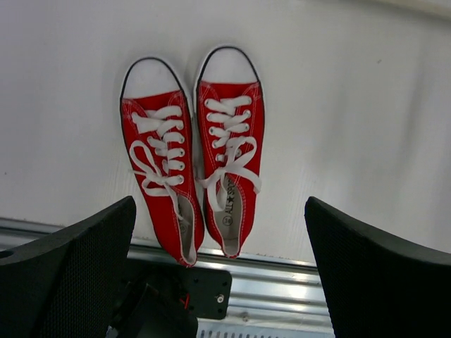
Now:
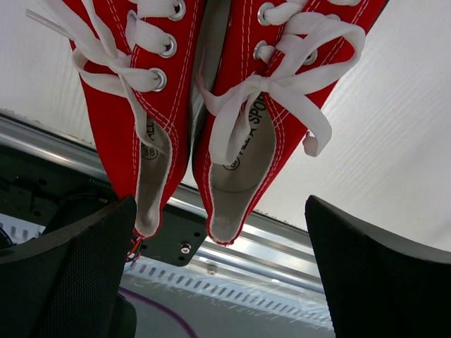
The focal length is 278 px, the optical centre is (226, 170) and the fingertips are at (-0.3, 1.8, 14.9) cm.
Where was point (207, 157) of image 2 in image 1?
[210, 210]
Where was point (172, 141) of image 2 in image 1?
[192, 204]
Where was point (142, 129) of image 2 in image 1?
[177, 207]
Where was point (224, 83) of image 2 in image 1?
[207, 173]
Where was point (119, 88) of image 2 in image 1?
[164, 192]
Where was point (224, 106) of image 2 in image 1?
[210, 182]
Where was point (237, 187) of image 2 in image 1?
[235, 235]
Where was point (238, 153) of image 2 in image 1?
[226, 207]
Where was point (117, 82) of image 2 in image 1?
[163, 190]
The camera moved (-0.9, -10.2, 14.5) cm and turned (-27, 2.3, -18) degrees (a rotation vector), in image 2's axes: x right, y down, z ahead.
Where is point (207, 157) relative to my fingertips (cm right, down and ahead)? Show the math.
Match in image 1: (210, 210)
Lens distortion: small
Corrected for the turn = (210, 210) rotated by (27, -2.3, 18) degrees = (207, 68)
Shift in y = 68 - 157 = -89 px
Pixels from centre = 68 - 170 = -102 px
Depth = (focal length · move down - pixels from centre · move ahead) / shift = (278 · (-10.2) - (-102) · 14.5) / (-89) = (-2835.6 - (-1479)) / (-89) = -1356.6 / (-89) = 15.2 cm
Right of the camera = (x - centre x) · depth / focal length = (207 - 226) · 15.2 / 278 = -1.0 cm
Down from the camera = (y - centre y) · depth / focal length = (157 - 170) · 15.2 / 278 = -0.7 cm
Offset = (right, down, depth) - fingertips = (-1.0, -0.7, 15.2) - (-0.3, 1.8, 14.9) = (-0.7, -2.5, 0.3) cm
Would closing now pinch that exact spot? no
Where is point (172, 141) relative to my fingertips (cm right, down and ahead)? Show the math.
Match in image 1: (192, 204)
Lens distortion: small
Corrected for the turn = (192, 204) rotated by (27, -2.3, 18) degrees = (190, 55)
Shift in y = 55 - 141 = -86 px
Pixels from centre = 55 - 170 = -115 px
Depth = (focal length · move down - pixels from centre · move ahead) / shift = (278 · (-10.2) - (-115) · 14.5) / (-86) = (-2835.6 - (-1667.5)) / (-86) = -1168.1 / (-86) = 13.6 cm
Right of the camera = (x - centre x) · depth / focal length = (172 - 226) · 13.6 / 278 = -2.6 cm
Down from the camera = (y - centre y) · depth / focal length = (141 - 170) · 13.6 / 278 = -1.4 cm
Offset = (right, down, depth) - fingertips = (-2.6, -1.4, 13.6) - (-0.3, 1.8, 14.9) = (-2.3, -3.2, -1.3) cm
Would closing now pinch that exact spot? no
